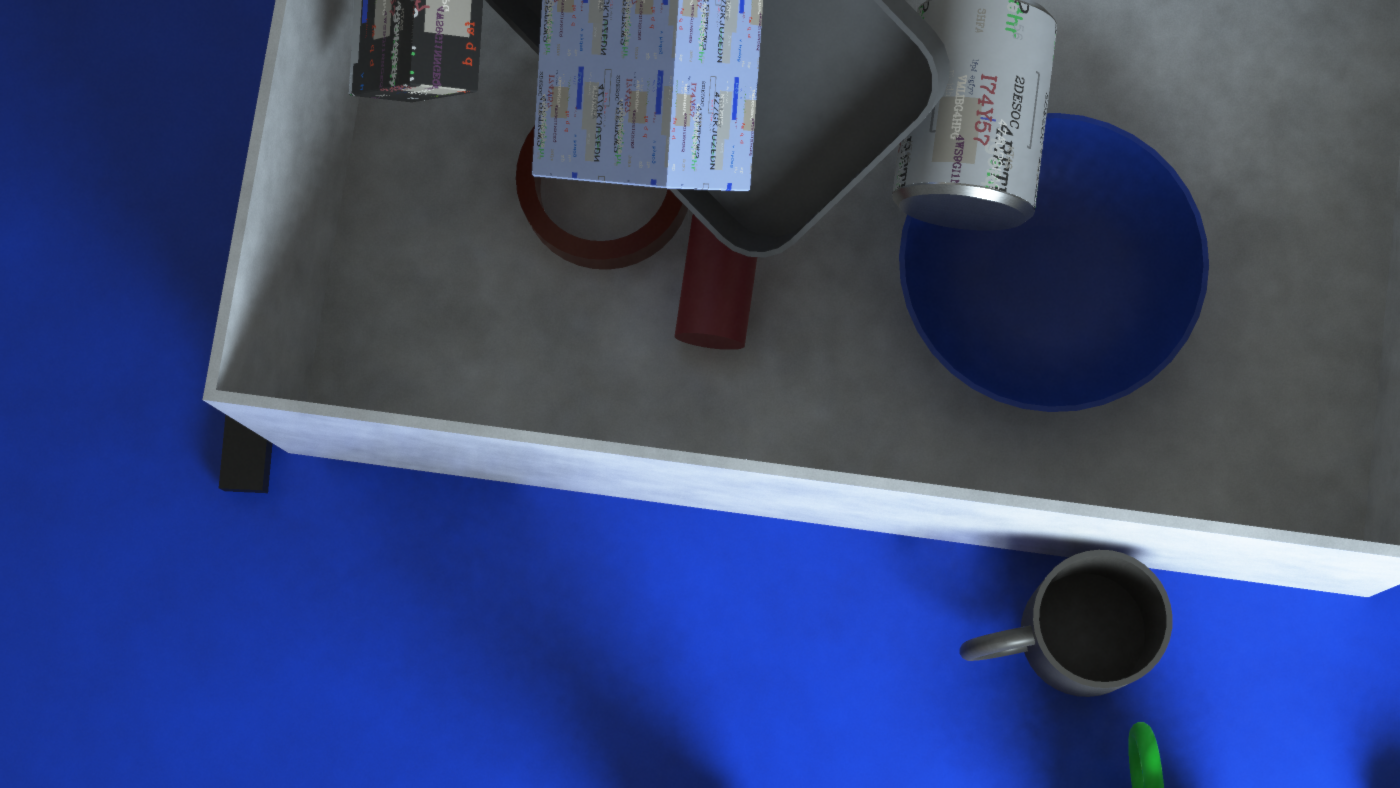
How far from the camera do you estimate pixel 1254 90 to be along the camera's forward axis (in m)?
1.272

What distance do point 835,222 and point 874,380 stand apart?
9.3 centimetres

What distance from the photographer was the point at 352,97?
129.4cm

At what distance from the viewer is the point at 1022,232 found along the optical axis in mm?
1263

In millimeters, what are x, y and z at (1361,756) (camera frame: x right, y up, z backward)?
(353, -193, -1206)

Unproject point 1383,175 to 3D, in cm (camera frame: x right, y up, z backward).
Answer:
(38.0, 12.2, -125.9)

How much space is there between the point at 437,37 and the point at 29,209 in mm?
328

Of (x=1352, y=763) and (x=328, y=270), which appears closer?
(x=1352, y=763)

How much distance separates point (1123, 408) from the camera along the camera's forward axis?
1246 millimetres

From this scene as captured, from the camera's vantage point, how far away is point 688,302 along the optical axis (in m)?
1.238

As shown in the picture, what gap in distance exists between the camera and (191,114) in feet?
4.322

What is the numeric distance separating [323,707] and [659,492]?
0.737ft

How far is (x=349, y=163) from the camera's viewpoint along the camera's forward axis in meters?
1.302

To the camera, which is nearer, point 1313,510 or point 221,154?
point 1313,510

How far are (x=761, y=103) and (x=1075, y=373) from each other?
0.756 ft

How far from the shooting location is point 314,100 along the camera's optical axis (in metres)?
1.218

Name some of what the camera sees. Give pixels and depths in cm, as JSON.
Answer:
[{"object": "bowl", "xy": [1066, 277], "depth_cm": 125.7}, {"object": "mug", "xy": [1088, 625], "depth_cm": 122.5}]
